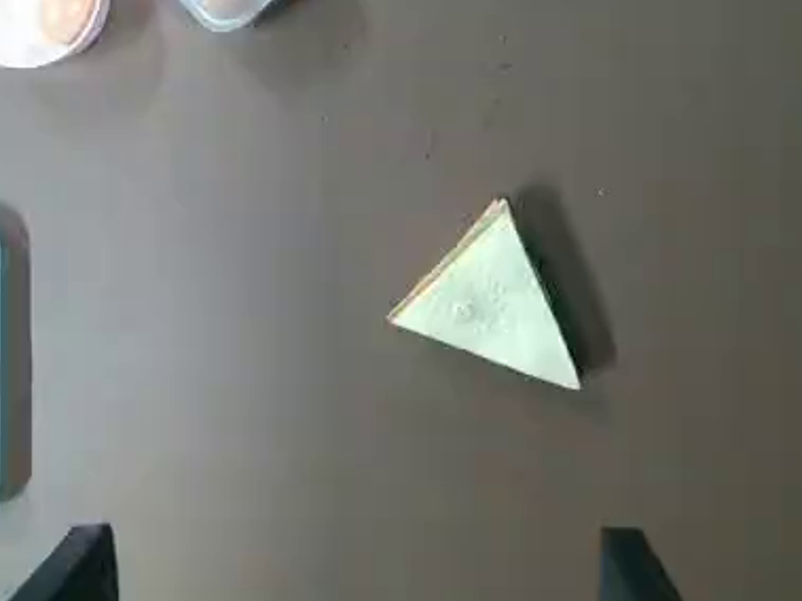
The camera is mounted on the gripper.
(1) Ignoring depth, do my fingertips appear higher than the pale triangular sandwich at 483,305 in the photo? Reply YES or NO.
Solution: NO
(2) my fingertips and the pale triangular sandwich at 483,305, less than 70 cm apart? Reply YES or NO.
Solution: YES
